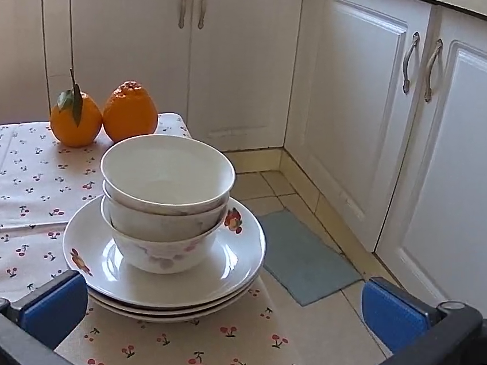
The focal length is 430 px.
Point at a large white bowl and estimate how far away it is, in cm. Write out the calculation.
Pixel: (146, 226)
Edge pixels: (107, 208), (217, 223)
Span in the image = sqrt((217 - 107)**2 + (223 - 208)**2) = 111 px
Real span ~ 8.8 cm
Depth = focal length * real span / span in the image = 430 * 8.8 / 111 = 34.1 cm
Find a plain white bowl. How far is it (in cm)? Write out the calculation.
Pixel: (159, 174)
Edge pixels: (101, 172), (234, 177)
Span in the image = sqrt((234 - 101)**2 + (177 - 172)**2) = 133 px
Real span ~ 11.0 cm
Depth = focal length * real span / span in the image = 430 * 11.0 / 133 = 35.6 cm
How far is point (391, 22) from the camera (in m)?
0.916
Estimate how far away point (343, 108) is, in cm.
120.1
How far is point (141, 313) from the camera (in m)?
0.317
